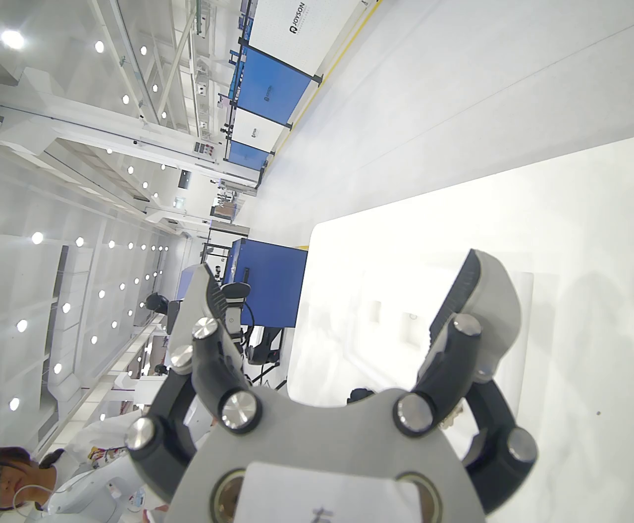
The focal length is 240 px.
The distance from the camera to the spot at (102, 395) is 4.36 m.
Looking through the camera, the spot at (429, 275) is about 0.35 m away.
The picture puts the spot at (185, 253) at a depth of 5.88 m.
